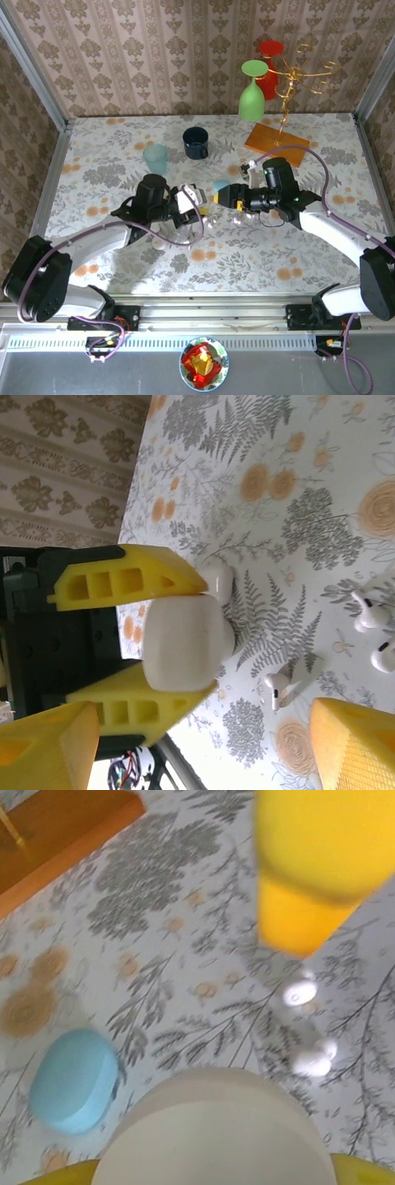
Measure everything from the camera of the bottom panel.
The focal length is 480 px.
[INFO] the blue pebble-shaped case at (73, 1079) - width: 4.4 cm
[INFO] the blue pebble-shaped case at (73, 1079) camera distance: 25.9 cm
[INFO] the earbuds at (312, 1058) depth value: 24.6 cm
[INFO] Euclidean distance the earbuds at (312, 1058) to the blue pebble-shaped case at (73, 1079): 12.8 cm
